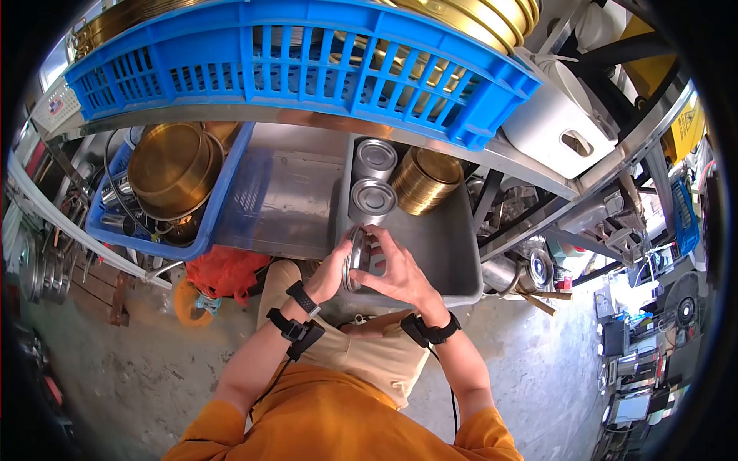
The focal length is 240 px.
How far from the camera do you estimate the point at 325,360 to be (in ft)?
1.710

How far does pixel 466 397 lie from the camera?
32.0 cm

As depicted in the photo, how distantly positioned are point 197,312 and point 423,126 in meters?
1.226

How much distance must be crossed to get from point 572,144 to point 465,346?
1.250 ft

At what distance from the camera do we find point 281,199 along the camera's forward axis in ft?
2.160

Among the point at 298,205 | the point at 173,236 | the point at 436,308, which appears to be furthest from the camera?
the point at 298,205

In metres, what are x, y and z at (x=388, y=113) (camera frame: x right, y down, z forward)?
(0.023, -0.106, 0.195)

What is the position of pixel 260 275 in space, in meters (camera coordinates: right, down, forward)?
(-0.407, 0.177, 0.860)

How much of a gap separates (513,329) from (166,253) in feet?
5.703

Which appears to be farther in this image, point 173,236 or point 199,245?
point 173,236

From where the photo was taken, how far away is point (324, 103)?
18.5 centimetres

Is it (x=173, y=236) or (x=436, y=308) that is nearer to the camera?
(x=436, y=308)

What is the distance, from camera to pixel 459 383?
329 mm

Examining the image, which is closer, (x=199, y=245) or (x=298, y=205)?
(x=199, y=245)

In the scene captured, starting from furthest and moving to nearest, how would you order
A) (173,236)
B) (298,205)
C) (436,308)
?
1. (298,205)
2. (173,236)
3. (436,308)

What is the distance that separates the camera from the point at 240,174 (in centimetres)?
65.6

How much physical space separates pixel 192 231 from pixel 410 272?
50.1 cm

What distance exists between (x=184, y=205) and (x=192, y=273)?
1.337 feet

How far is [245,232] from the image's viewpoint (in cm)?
63.8

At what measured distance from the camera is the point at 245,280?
30.33 inches

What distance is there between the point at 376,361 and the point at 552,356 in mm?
1730

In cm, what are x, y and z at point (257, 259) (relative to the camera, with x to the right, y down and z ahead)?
(-36.2, 10.1, 75.0)

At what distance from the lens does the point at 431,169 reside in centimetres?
63.5
